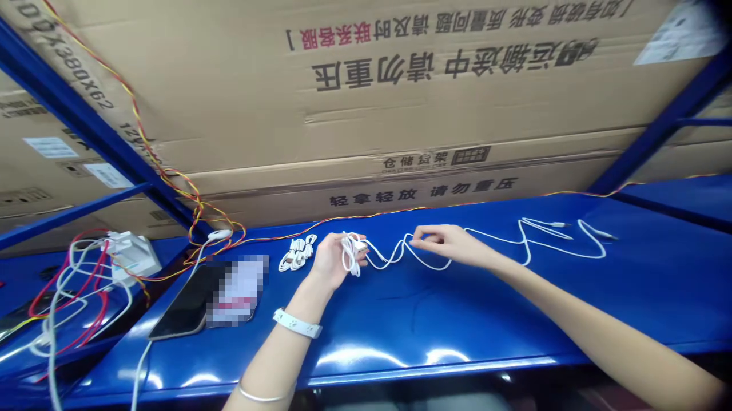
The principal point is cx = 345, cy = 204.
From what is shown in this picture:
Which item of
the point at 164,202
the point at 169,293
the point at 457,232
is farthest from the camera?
the point at 164,202

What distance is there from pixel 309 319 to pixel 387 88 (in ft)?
1.554

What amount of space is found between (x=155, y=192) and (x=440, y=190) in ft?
2.309

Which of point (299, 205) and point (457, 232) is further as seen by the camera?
point (299, 205)

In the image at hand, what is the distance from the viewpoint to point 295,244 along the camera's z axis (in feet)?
1.407

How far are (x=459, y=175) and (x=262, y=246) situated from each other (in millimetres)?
550

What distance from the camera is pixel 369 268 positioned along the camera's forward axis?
14.07 inches

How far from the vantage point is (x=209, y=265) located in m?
0.389

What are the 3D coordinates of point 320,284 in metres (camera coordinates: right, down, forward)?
(-0.035, 0.149, 0.255)

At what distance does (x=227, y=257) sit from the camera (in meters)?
0.397

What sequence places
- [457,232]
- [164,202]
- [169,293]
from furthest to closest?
[164,202]
[169,293]
[457,232]

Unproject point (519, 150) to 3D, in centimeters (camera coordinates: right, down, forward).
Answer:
(38.5, -16.1, 40.1)

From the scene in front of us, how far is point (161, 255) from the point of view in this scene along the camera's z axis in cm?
50.8

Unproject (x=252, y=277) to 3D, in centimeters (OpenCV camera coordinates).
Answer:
(-20.5, 21.3, 40.0)

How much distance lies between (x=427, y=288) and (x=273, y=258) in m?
0.328

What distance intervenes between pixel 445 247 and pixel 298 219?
0.372 meters

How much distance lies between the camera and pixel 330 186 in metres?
0.441

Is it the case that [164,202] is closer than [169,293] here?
No

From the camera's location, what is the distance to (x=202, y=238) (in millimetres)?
546

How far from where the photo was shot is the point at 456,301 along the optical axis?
28.6 cm

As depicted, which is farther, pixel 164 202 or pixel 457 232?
pixel 164 202

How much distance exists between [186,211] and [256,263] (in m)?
0.276

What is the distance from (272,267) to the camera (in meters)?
0.393
